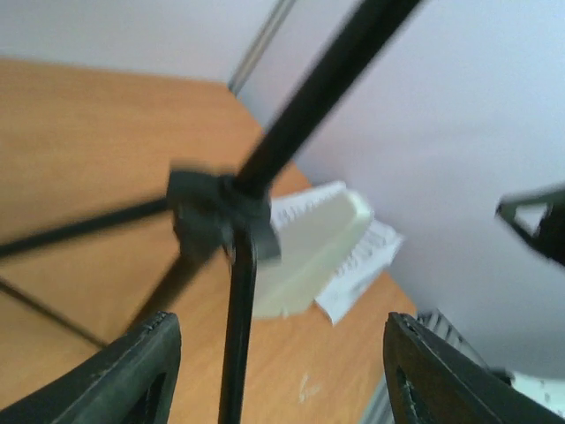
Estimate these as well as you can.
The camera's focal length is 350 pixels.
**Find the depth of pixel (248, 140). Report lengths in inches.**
Somewhere near 29.5 inches.

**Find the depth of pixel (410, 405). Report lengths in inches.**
Somewhere near 3.1 inches.

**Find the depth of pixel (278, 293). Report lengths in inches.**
Somewhere near 16.8 inches.

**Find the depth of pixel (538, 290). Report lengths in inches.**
Somewhere near 24.8 inches.

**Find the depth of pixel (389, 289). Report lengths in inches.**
Somewhere near 27.5 inches.

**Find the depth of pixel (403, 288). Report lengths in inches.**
Somewhere near 30.4 inches.

